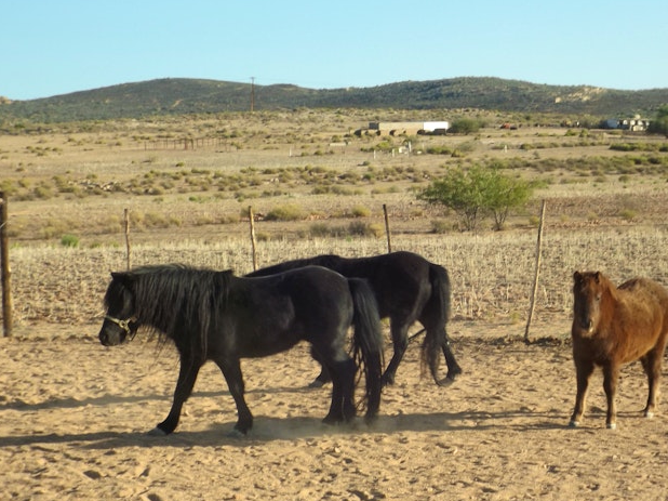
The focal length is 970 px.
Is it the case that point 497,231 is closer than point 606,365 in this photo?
No

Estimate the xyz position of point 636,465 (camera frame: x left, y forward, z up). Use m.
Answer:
(-2.27, 7.15, -1.62)

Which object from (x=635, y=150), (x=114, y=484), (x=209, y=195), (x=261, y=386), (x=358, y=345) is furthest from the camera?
(x=635, y=150)

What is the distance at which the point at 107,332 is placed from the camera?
8.10 metres

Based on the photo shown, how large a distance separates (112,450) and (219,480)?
4.13 ft

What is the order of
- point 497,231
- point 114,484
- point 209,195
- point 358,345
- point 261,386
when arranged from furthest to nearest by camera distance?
point 209,195, point 497,231, point 261,386, point 358,345, point 114,484

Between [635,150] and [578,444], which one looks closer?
[578,444]

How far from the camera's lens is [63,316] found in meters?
15.1

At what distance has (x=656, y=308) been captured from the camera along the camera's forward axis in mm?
8490

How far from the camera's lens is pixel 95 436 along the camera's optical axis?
27.7 feet

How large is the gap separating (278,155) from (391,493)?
56.6 metres

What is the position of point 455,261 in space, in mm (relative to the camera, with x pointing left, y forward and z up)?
(-2340, 18632, -207)

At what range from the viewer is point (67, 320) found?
14.8 metres

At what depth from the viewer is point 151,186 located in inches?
1764

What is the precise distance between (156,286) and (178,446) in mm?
1335

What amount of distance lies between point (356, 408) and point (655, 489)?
8.96 ft

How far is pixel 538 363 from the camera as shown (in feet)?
35.6

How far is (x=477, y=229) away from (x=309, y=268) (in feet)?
62.3

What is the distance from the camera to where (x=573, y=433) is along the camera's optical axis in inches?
318

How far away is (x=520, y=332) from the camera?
1258 centimetres

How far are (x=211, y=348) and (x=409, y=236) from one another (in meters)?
17.1

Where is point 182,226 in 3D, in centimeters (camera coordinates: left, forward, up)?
(461, 2999, 72)

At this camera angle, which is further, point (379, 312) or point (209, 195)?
point (209, 195)
